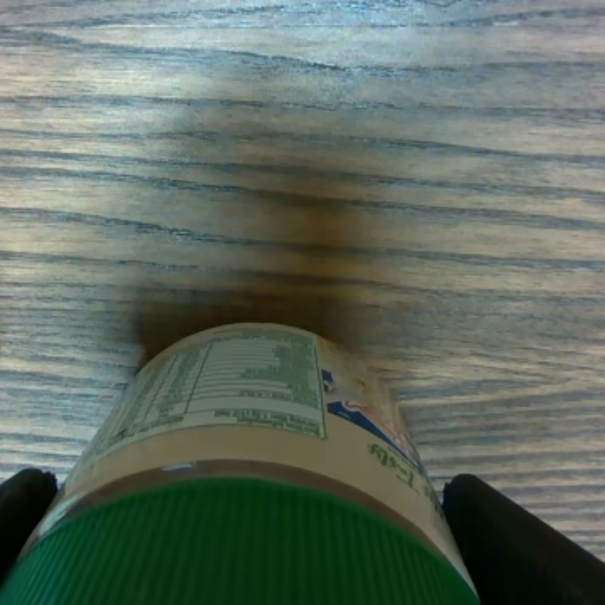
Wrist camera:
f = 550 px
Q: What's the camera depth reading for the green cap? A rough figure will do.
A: 2 inches.
